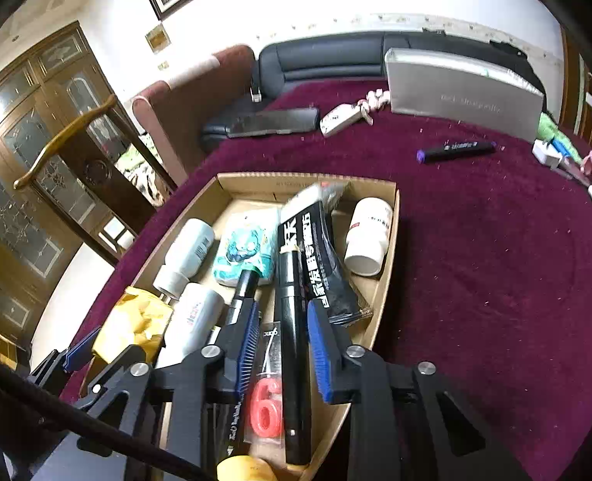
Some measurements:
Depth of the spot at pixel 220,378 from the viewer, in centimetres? Approx. 6.3 centimetres.
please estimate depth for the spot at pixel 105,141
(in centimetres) Approx. 198.6 centimetres.
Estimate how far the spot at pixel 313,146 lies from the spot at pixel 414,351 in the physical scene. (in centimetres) Approx. 28.6 centimetres.
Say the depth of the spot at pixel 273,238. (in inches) Approx. 7.9 inches.
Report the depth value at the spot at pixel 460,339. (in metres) Approx. 0.130 metres.
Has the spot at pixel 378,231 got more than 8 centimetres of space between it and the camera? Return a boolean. True
